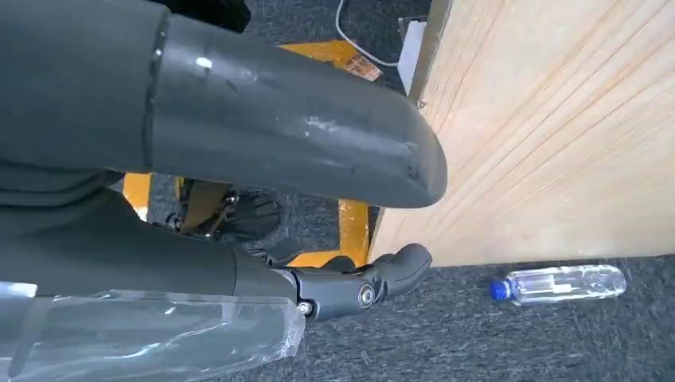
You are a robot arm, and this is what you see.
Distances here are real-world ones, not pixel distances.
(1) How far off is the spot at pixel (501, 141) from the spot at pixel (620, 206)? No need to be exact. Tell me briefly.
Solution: Close to 21 centimeters.
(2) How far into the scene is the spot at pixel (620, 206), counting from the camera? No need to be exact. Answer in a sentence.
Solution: The spot at pixel (620, 206) sits about 29 centimeters away.
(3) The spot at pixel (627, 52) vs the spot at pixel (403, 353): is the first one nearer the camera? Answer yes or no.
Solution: yes
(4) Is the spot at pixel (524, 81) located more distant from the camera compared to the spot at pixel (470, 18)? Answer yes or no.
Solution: yes
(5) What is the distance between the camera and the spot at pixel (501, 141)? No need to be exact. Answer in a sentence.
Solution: It's 17 centimeters away.
